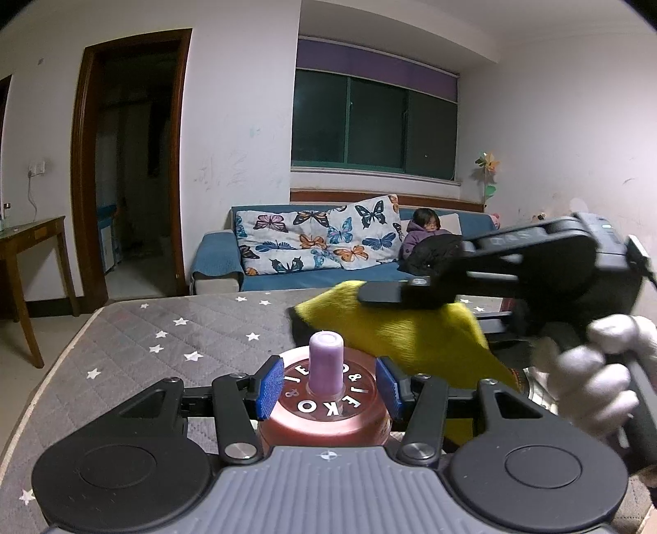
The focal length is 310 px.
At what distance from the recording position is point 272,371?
0.363 feet

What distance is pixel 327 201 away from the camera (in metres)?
2.410

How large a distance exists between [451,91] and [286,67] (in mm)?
2190

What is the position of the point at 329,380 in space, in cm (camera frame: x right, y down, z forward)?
(-0.1, 3.8, 12.5)

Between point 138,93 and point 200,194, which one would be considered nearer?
point 200,194

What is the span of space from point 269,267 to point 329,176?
1.298m

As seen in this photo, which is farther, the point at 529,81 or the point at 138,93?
the point at 138,93

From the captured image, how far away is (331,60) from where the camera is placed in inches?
93.89

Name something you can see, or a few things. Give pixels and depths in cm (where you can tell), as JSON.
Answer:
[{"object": "white glove", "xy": [603, 369]}, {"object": "white butterfly-print cushion", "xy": [320, 238], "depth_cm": 200.1}, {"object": "purple jacket", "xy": [425, 234], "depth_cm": 203.5}, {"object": "dark wooden doorway", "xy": [131, 164], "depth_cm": 307.6}, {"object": "grey quilted star-printed table cover", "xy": [164, 328], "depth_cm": 48.1}, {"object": "short lilac cylindrical knob", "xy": [327, 361], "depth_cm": 12.4}]

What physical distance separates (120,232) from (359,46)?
3.464 metres

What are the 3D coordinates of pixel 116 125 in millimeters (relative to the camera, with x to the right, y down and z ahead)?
(-2790, -2134, 2787)

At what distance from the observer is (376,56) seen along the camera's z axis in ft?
8.143

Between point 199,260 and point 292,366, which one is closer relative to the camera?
point 292,366

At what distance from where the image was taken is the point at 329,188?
8.712 ft

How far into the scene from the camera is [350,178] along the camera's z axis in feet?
8.885

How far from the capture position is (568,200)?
1902 mm

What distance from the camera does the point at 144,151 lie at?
121.20 inches

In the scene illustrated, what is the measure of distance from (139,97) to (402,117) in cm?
317.3
